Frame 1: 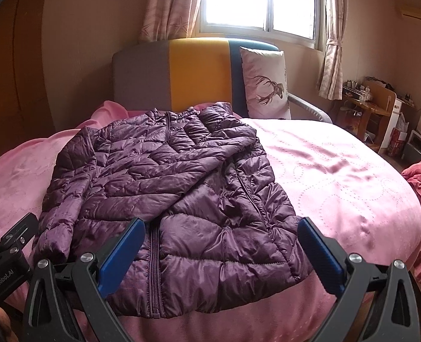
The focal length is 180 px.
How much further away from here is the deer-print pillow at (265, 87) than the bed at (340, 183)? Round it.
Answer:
Around 0.68 m, I think.
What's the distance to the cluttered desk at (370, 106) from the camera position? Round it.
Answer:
It's 1.18 m away.
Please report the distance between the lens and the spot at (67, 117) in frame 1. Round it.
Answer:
1.22 m from the camera.
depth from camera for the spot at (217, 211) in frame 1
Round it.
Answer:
It's about 0.23 m away.
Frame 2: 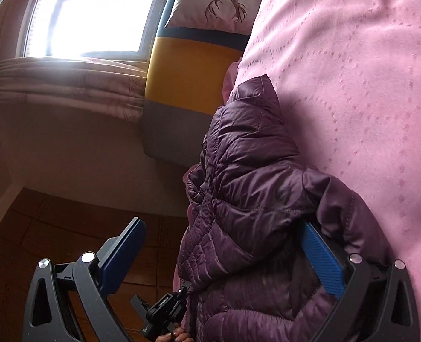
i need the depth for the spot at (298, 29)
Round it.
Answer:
The depth is 0.16 m.
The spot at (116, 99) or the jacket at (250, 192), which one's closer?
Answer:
The jacket at (250, 192), I think.
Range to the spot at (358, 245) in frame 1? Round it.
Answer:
0.20 m or so.
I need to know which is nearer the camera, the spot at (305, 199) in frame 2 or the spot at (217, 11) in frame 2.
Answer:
The spot at (305, 199) in frame 2 is in front.
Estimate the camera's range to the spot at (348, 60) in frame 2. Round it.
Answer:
0.10 m, roughly.
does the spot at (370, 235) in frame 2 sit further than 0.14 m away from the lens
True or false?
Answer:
false
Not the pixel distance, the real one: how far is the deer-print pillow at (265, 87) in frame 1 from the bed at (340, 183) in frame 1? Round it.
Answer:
0.86 m
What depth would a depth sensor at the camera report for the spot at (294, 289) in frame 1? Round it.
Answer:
It's 0.18 m away.
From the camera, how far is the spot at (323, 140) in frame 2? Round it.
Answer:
0.13 m or so.
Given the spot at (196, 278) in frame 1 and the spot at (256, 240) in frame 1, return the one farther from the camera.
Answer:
The farther one is the spot at (256, 240) in frame 1.
